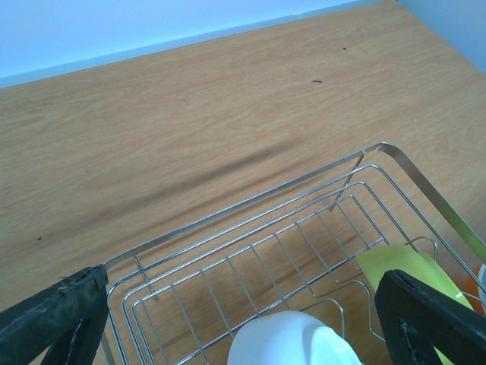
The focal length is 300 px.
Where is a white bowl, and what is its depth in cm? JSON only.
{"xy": [292, 338], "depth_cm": 19.6}
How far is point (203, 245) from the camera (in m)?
0.333
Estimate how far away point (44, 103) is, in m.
0.388
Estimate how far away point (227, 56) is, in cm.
49.8
